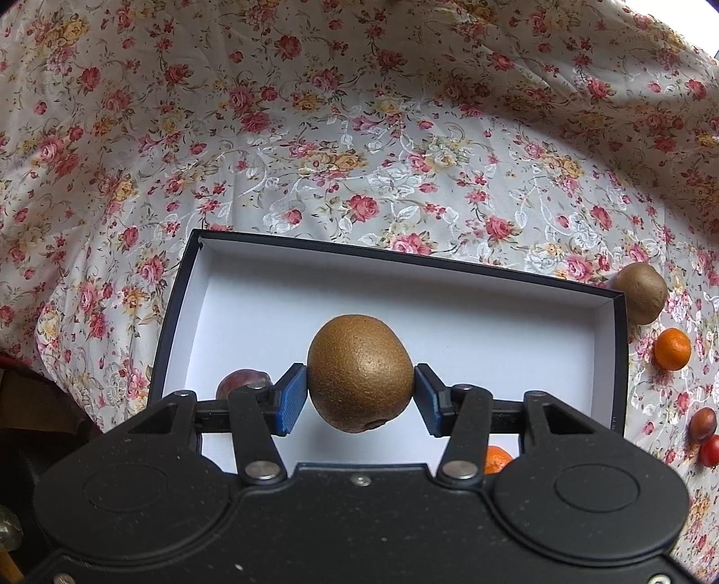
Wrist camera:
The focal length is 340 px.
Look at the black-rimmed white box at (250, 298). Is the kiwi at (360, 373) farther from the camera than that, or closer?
Closer

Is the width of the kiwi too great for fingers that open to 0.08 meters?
No

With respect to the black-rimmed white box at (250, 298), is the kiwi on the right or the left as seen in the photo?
Right

